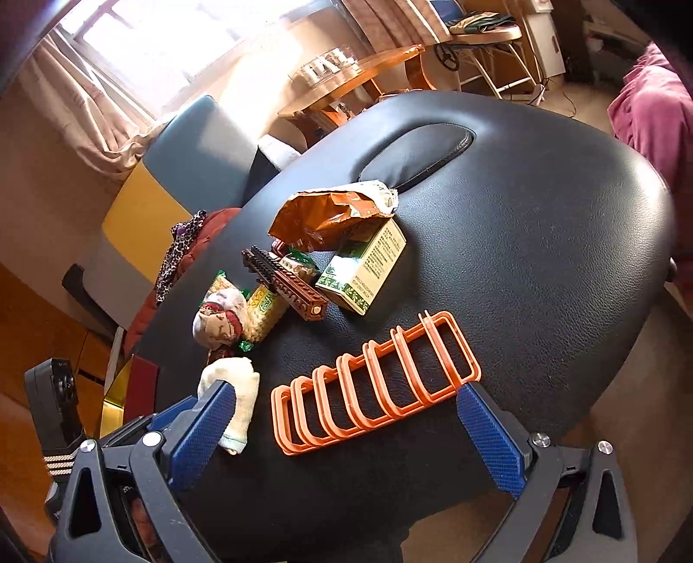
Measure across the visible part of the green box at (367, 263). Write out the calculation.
Real span ≈ 4.1 cm
Opposite edges: (341, 247), (387, 276)
Span in pixels = √((387 - 341)² + (276 - 247)²) = 54 px
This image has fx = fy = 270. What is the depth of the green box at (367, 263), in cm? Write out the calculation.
Distance from the camera = focal length · real span / span in pixels = 270 · 4.1 / 54 = 20.5 cm
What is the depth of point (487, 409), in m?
0.084
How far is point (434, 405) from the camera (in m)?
0.139
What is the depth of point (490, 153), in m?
0.207
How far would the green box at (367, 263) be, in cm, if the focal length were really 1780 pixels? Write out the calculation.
Distance from the camera = focal length · real span / span in pixels = 1780 · 4.1 / 54 = 135.1 cm
